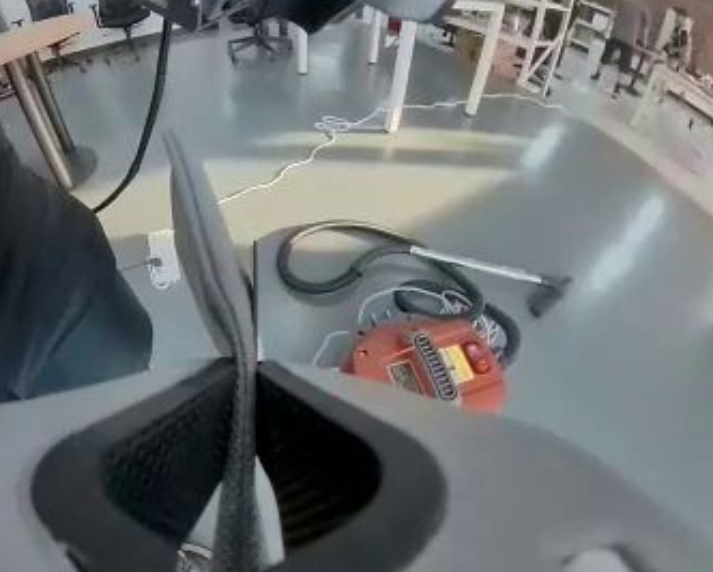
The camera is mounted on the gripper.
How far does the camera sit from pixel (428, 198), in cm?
133.6 centimeters or so.

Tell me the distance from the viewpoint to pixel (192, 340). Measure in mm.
Roughly 833 millimeters.

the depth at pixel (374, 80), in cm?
204.5 centimeters from the camera.

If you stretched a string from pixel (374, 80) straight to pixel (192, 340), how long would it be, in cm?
~208.7 centimeters

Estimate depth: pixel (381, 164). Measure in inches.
I'd estimate 56.2 inches.

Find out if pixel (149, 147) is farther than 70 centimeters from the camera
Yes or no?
yes

